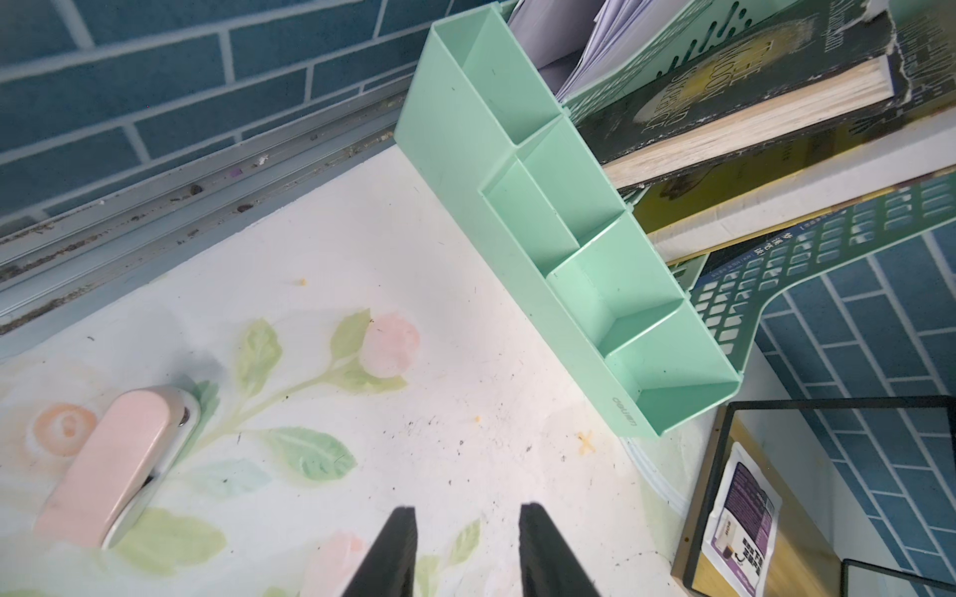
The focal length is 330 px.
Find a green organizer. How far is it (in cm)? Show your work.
Pixel: (489, 140)
Opposite edges: (426, 41), (677, 424)
Apparent span = √((677 - 426)² + (424 - 41)²) = 458 px
Real span ≈ 33.3 cm
Depth = focal length · real span / apparent span = 330 · 33.3 / 458 = 24.0 cm
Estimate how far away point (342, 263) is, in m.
0.239
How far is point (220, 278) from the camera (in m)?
0.204
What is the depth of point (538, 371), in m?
0.294
